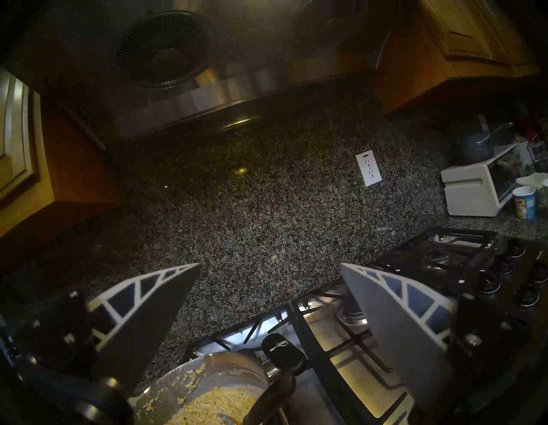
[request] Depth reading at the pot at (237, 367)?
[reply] 29.1 centimeters
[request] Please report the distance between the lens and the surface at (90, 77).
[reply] 31.9 centimeters
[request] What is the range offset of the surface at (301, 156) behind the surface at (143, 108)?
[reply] 15.1 centimeters
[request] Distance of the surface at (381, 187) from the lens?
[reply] 70.2 centimeters
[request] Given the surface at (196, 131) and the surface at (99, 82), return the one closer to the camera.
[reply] the surface at (99, 82)
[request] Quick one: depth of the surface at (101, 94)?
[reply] 37.9 centimeters
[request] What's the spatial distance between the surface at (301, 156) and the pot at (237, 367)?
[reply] 56.5 centimeters
